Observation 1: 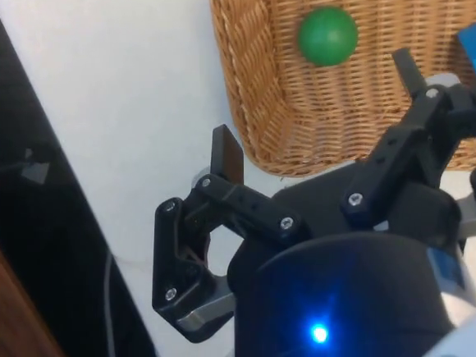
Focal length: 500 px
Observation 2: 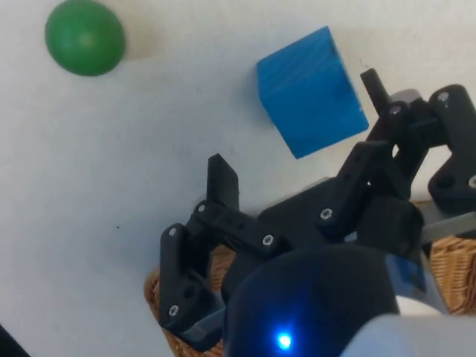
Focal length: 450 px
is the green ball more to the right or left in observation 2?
left
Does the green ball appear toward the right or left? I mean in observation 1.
right
